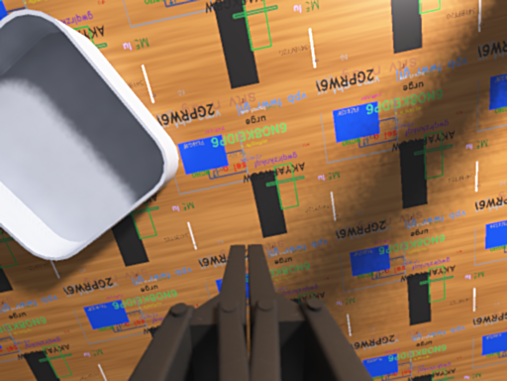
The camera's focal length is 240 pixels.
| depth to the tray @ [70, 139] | 22 centimetres. |
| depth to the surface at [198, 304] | 27 centimetres. |
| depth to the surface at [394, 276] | 27 centimetres. |
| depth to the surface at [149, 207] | 25 centimetres. |
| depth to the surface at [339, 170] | 24 centimetres. |
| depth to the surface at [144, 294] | 27 centimetres. |
